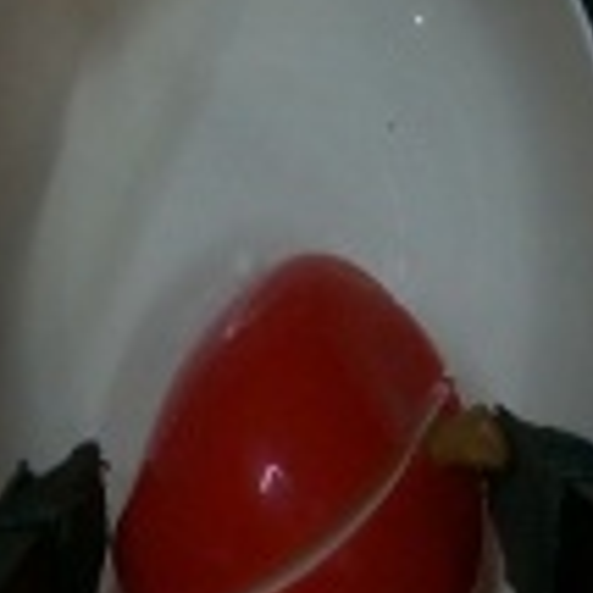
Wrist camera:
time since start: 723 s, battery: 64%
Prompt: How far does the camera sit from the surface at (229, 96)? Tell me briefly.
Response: Roughly 15.3 cm.

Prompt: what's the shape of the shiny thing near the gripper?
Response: it's rounded, with a smooth dome-like top that narrows a bit.

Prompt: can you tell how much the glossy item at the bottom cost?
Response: no, the photo doesn't show anything about its price.

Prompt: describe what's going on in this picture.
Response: a glossy red rounded object with a pale curved line across it sits between two dark gripper fingers. there's a small brownish-yellow bit by its right side, and behind it is a smooth whitish surface with curved sides. the picture is dim and a little blurry.

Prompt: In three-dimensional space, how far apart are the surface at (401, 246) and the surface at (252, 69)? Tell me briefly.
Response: Looks like 3.5 cm.

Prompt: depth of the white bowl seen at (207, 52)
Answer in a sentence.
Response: I'd say 15.3 cm.

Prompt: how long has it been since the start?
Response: it's been 723 s since the start.

